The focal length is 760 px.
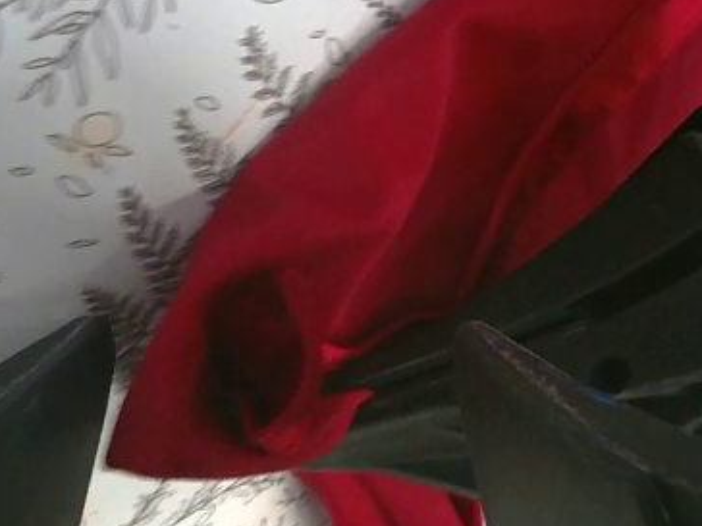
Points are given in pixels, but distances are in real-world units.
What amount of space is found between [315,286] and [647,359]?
7.1 centimetres

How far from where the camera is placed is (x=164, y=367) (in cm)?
14.3

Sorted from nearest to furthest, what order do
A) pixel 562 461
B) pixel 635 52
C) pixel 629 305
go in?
pixel 562 461, pixel 629 305, pixel 635 52

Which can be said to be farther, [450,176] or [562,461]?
[450,176]

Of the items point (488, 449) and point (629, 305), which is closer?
point (488, 449)

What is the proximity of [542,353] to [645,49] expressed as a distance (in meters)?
0.09

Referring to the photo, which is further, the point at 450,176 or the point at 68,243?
the point at 450,176

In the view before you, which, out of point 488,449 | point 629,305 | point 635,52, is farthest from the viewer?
point 635,52

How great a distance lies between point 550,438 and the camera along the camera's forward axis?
10.1 centimetres

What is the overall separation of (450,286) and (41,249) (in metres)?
0.12

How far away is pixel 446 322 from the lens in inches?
7.37

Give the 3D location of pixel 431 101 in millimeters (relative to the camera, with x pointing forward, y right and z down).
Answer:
(165, 17, -35)

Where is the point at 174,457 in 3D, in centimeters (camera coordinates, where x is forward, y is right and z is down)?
(15.1, -3.6, 3.9)

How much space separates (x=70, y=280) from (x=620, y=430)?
9.7 cm

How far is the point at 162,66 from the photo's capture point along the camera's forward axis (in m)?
0.13

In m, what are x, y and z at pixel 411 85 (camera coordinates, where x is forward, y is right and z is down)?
(0.161, 0.013, -0.038)

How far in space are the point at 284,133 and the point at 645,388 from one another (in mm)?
92

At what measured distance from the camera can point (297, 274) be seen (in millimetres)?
160

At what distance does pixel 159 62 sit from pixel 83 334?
50 mm

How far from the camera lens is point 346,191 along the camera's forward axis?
6.24 inches

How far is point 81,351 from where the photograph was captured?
0.427ft

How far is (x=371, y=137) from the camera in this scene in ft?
0.52

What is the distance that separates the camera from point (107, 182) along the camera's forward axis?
0.13 meters
